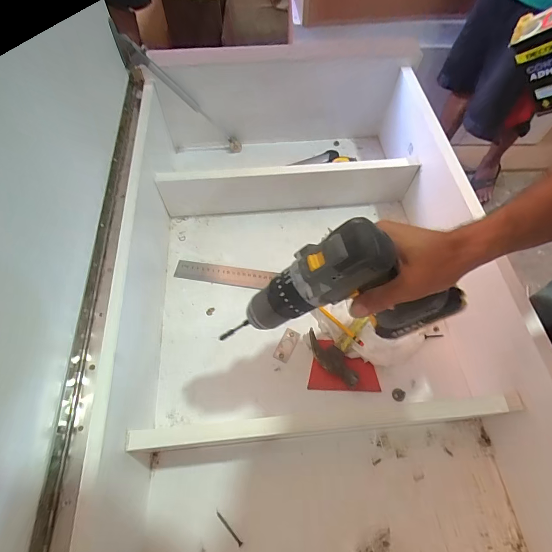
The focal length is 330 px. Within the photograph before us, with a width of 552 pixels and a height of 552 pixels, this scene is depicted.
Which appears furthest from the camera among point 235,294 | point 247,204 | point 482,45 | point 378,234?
point 482,45

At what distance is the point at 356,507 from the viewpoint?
17.49 inches

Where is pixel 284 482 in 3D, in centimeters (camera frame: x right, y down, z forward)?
(1.1, 28.7, 45.7)

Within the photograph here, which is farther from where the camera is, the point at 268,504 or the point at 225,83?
the point at 225,83

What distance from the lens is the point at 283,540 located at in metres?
0.426

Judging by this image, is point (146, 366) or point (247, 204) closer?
point (146, 366)

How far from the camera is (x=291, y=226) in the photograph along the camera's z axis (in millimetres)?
674

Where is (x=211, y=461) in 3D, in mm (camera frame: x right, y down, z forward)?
(-92, 263, 465)

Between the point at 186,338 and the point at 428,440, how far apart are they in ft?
1.328

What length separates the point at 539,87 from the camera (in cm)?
88.1

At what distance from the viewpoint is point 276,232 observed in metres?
0.665

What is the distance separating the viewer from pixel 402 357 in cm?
53.5

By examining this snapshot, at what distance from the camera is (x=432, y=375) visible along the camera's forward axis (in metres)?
0.522

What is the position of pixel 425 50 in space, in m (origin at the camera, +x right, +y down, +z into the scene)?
(0.516, -0.777, 1.133)

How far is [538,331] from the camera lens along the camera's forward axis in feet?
1.313

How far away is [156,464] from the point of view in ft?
1.499

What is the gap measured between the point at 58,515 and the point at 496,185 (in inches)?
68.27

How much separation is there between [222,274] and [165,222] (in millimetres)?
166

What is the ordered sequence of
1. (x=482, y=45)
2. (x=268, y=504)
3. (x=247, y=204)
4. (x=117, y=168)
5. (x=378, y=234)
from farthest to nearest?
(x=482, y=45), (x=247, y=204), (x=117, y=168), (x=268, y=504), (x=378, y=234)

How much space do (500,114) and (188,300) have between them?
45.93 inches

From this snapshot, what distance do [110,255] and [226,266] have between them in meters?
0.215

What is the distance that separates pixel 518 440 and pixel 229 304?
1.581 ft

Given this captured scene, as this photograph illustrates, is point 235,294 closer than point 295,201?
Yes
